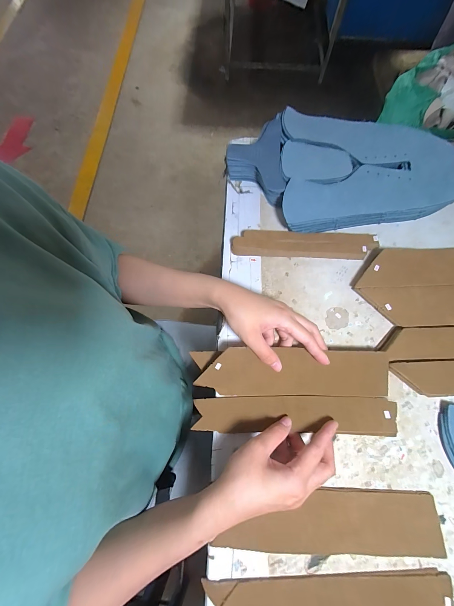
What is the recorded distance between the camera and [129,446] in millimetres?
226

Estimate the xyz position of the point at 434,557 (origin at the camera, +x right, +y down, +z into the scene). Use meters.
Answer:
(0.215, 0.263, 0.252)

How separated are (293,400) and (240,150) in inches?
15.10

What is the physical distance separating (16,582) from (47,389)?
0.329 ft

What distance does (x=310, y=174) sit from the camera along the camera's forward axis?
375mm

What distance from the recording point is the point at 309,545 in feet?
0.813

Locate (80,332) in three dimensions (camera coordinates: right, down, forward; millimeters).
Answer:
(-108, 22, 179)

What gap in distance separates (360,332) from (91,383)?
1.044 feet

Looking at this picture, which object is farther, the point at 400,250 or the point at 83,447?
the point at 400,250

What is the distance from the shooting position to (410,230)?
379mm

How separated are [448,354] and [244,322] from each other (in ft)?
0.874

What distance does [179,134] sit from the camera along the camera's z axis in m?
1.669

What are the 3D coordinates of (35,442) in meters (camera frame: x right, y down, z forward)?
(-0.120, 0.087, 0.152)

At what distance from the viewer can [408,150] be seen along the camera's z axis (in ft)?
1.264

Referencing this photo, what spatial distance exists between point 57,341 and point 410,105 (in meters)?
1.172

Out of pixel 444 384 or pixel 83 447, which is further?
pixel 444 384

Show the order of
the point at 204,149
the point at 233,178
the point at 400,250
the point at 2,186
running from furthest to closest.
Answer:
the point at 204,149 > the point at 233,178 > the point at 400,250 > the point at 2,186

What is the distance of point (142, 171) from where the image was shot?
1.716 metres

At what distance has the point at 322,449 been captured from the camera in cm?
24.4

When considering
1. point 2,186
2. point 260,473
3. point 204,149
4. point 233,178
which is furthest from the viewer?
point 204,149

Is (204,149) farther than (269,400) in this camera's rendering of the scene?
Yes

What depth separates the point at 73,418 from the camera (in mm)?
173

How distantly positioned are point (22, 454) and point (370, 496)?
1.072ft
